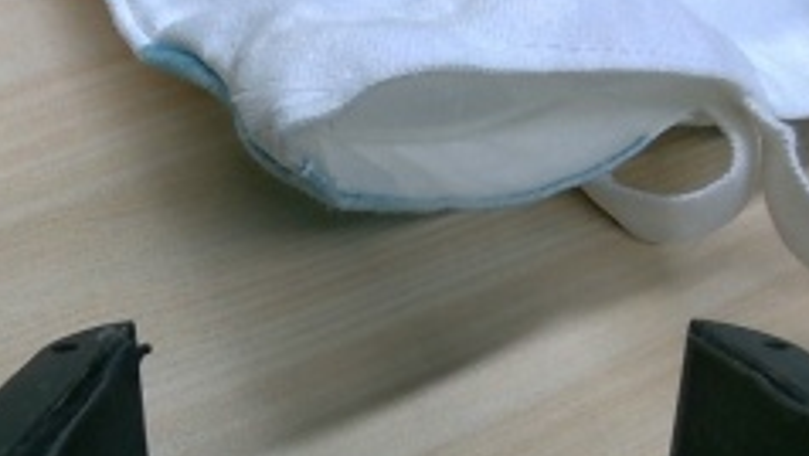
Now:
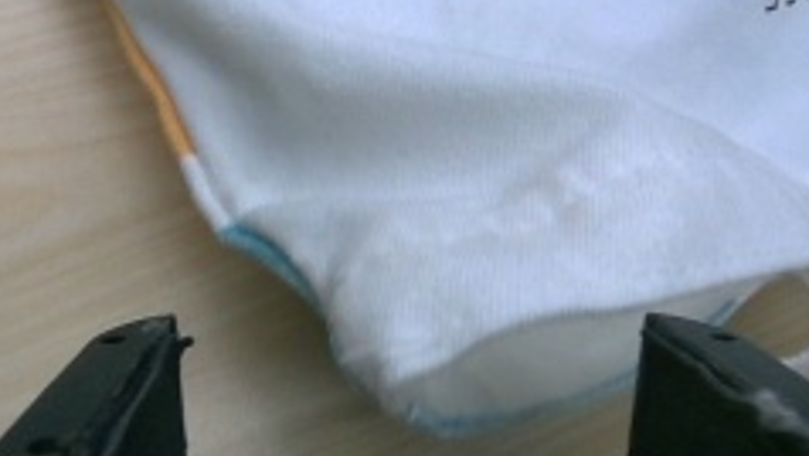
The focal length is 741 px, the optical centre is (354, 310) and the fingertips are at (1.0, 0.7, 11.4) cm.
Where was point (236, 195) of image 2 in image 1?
[156, 17]
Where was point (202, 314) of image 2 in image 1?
[134, 161]
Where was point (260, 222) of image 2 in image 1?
[175, 33]
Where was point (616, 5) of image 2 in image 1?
out of view
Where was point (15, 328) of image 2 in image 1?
out of view
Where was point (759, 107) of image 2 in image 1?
out of view
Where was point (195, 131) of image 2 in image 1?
out of view
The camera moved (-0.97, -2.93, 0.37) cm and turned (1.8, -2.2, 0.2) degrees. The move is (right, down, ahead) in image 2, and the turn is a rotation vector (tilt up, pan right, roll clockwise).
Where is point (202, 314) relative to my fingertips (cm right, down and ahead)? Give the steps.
Match in image 1: (134, 161)
Lens distortion: small
Without the rotation = (134, 161) rotated by (-1.8, 2.2, -0.2) degrees = (165, 187)
Disparity in y = 187 − 314 = -127 px
Pixels from centre = 187 − 310 = -123 px
Depth = (focal length × move down − pixels from centre × move ahead) ÷ disparity = (741 × (-2.93) − (-123) × 0.37) ÷ (-127) = (-2171.13 − (-45.51)) ÷ (-127) = -2125.62 ÷ (-127) = 16.7 cm
Right of the camera = (x − centre x) × depth ÷ focal length = (202 − 354) × 16.7 ÷ 741 = -3.4 cm
Down from the camera = (y − centre y) × depth ÷ focal length = (314 − 310) × 16.7 ÷ 741 = 0.1 cm
From the fingertips = (right, down, depth) − fingertips = (-3.4, 0.1, 16.7) − (1.0, 0.7, 11.4) = (-4.4, -0.6, 5.3) cm
Would the fingertips close on that exact spot? no
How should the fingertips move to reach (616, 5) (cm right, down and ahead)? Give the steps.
Match in image 1: out of view, so can't triangulate
Depth ≈ 17.7 cm
Right of the camera = (x − centre x) × depth ÷ focal length = (616 − 354) × 17.7 ÷ 741 = 6.3 cm
Down from the camera = (y − centre y) × depth ÷ focal length = (5 − 310) × 17.7 ÷ 741 = -7.3 cm
From the fingertips = (right, down, depth) − fingertips = (6.3, -7.3, 17.7) − (1.0, 0.7, 11.4) = (5.3, -8.0, 6.3) cm
Would the fingertips close on that exact spot? no
